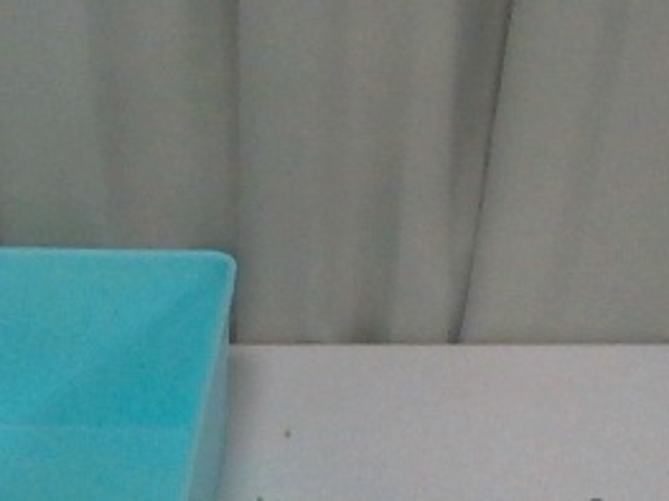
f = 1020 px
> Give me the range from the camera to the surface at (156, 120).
Maybe 50.6 cm.
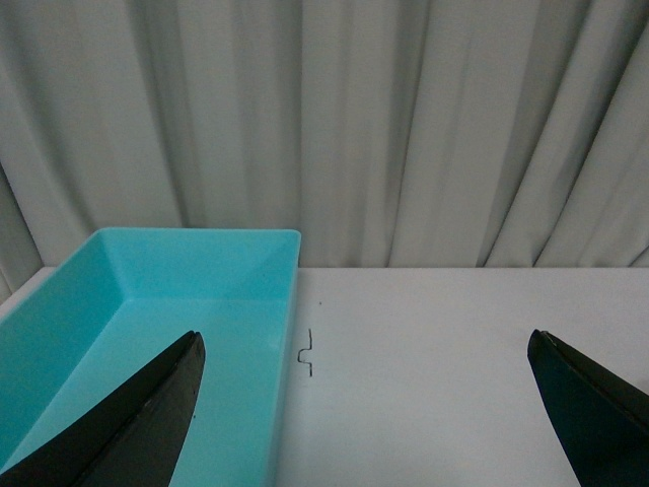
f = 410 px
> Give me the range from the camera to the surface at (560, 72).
Maybe 45.0 cm.
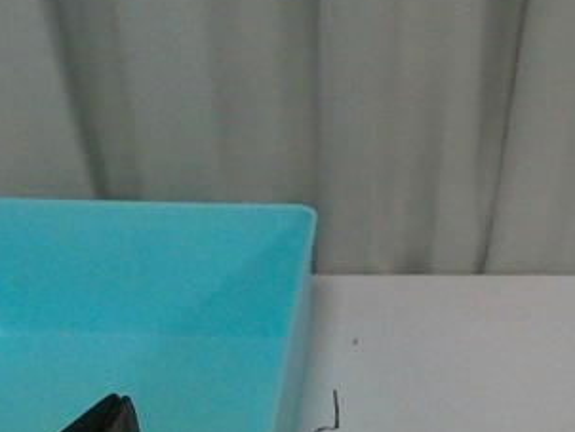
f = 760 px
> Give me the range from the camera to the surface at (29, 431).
Maybe 45.8 cm.
